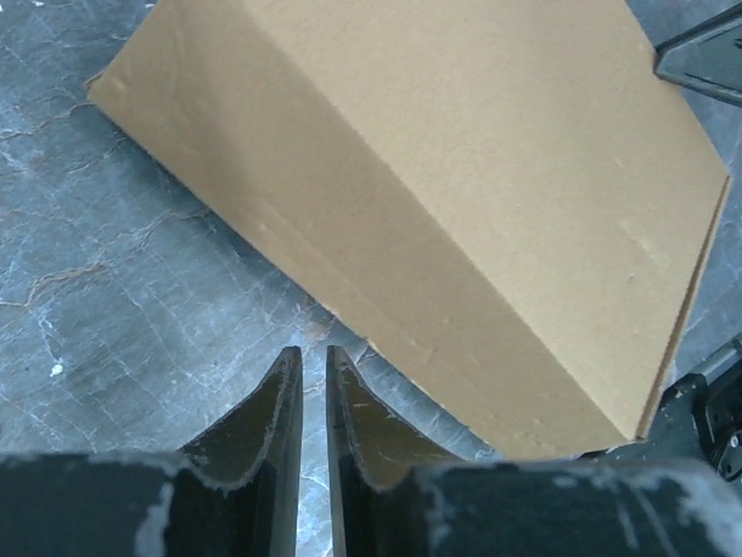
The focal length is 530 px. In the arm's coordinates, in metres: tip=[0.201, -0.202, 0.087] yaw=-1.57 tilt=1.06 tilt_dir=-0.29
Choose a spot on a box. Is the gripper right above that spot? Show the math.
Box: at (449, 152)
Spot straight below the gripper: (230, 356)
Gap right in the picture ≈ 0.055 m
Gap up in the picture ≈ 0.070 m
Picture right, in the arm's axes = (cos(yaw), sin(yaw)) = (cos(-1.57), sin(-1.57)) = (0.001, -1.000)
Picture up, in the arm's axes = (-sin(yaw), cos(yaw)) = (1.000, 0.001)
Move = gap right · picture right + gap up · picture up = 0.055 · (0.001, -1.000) + 0.070 · (1.000, 0.001) = (0.070, -0.055) m
Goal = tip + move = (0.201, -0.202) + (0.070, -0.055) = (0.271, -0.257) m
Length of the move = √(0.070² + (-0.055)²) = 0.089 m
Lined up (within 0.02 m)? 0.089 ≥ 0.02, so no
